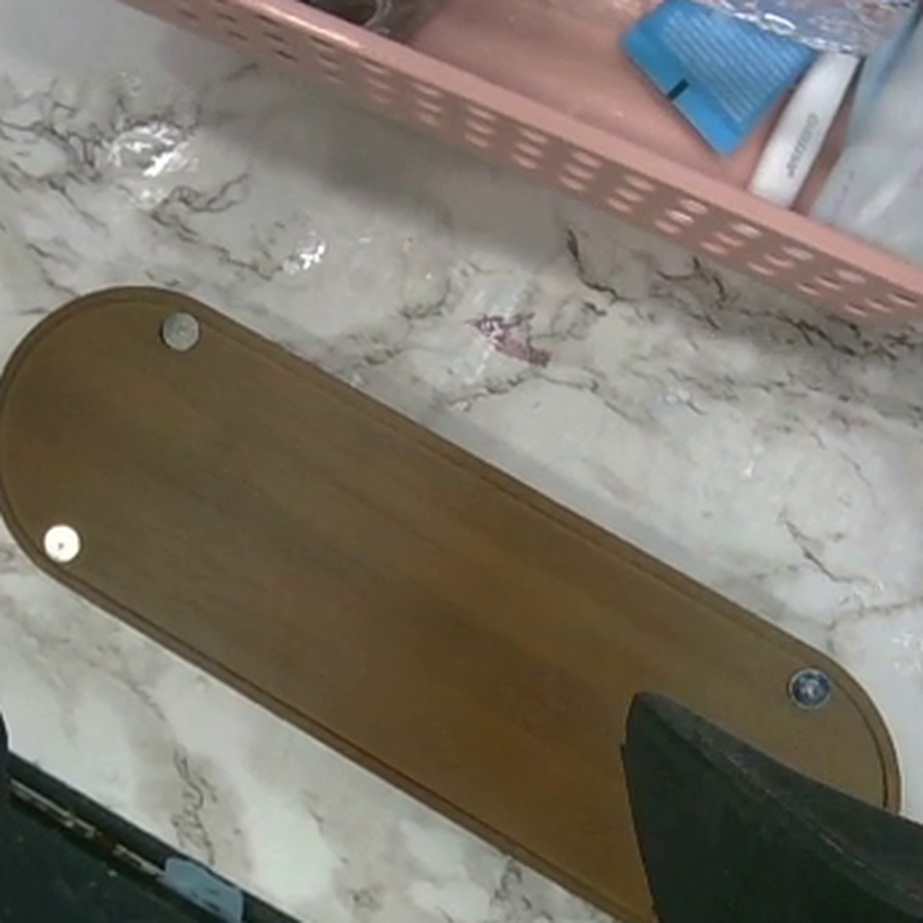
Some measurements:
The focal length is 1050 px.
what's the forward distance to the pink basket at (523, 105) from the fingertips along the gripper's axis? 0.157 meters
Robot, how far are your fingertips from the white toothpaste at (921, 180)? 0.243 meters
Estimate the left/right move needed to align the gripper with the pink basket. Right 0.045 meters
